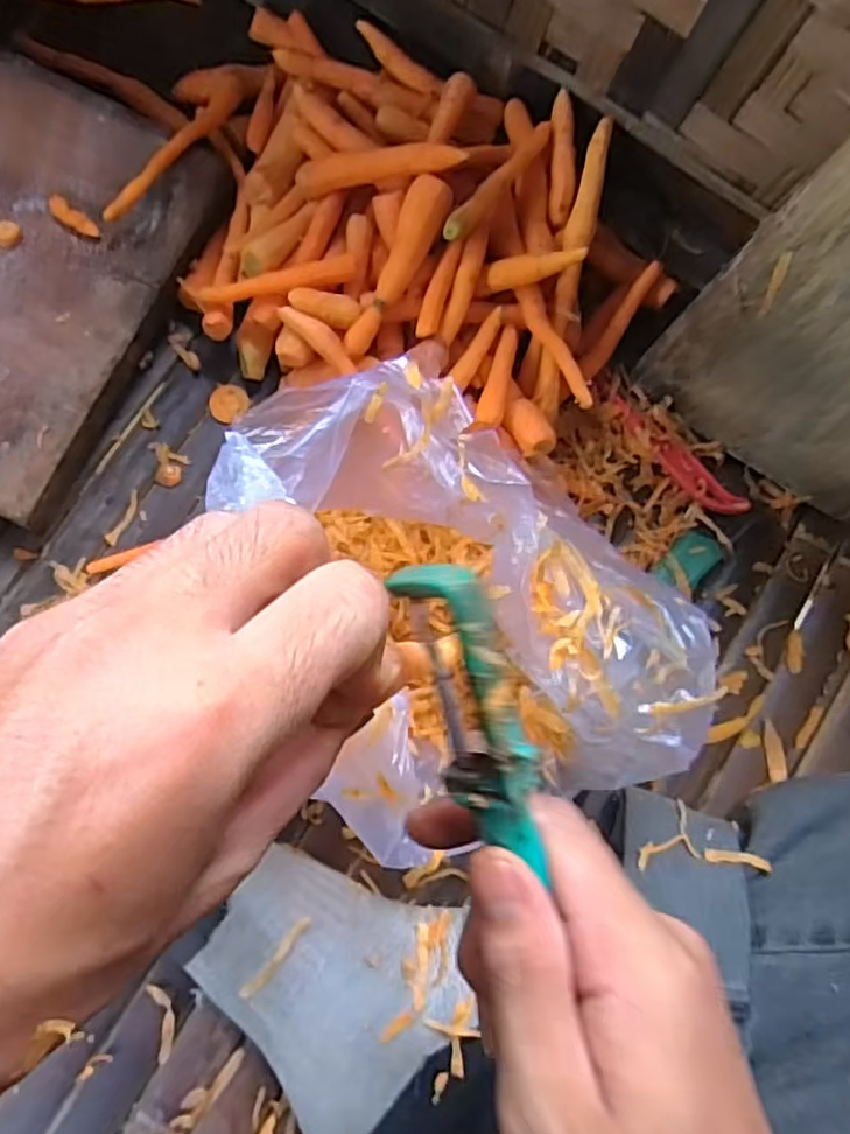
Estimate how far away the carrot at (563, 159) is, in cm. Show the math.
Edges: (564, 89), (562, 227)
Physical size ≈ 7.5 cm
Apparent size = sqrt((564 - 562)^2 + (227 - 89)^2) = 138 px
Focal length ≈ 740 px
Distance from the camera = focal length * physical size / apparent size = 740 * 7.5 / 138 = 40.2 cm
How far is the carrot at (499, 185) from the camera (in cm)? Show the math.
Edges: (551, 131), (445, 240)
Physical size ≈ 8.0 cm
Apparent size = sqrt((551 - 445)^2 + (240 - 131)^2) = 152 px
Distance from the camera = focal length * physical size / apparent size = 740 * 8.0 / 152 = 38.9 cm
